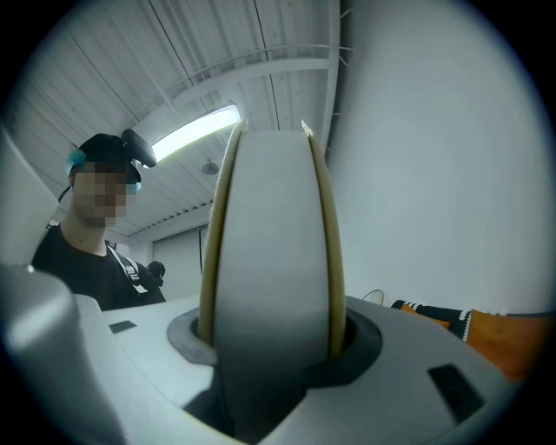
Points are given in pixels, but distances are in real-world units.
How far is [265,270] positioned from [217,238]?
0.031m

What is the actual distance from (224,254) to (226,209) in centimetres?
2.7

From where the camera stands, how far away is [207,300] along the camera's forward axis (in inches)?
2.18

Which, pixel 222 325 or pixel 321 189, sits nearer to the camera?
pixel 222 325

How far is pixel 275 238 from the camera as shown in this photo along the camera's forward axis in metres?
0.072

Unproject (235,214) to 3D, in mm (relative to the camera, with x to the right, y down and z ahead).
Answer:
(-25, -4, 75)

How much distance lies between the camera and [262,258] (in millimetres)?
68

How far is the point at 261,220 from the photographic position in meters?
0.076

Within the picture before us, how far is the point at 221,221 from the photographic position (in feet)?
0.234

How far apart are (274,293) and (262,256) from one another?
2.0cm

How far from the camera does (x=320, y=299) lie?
63 mm

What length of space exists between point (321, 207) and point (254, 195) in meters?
0.043

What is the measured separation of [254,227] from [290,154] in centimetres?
6.4

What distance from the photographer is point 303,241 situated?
0.239 ft

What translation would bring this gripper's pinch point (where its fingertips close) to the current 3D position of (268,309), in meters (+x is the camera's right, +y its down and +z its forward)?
(0.002, -0.008, -0.047)

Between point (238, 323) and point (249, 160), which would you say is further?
point (249, 160)

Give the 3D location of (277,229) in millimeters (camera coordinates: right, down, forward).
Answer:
(0, 4, 74)

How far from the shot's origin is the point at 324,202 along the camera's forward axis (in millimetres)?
82

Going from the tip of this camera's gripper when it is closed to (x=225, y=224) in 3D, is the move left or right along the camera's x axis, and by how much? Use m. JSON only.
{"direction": "left", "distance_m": 0.023}

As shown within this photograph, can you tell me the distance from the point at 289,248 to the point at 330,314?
0.143ft

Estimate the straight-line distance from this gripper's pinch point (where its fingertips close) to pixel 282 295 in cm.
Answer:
4.8

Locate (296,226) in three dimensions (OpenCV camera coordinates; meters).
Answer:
(0.011, 0.003, 0.076)

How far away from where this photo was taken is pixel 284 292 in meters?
0.063
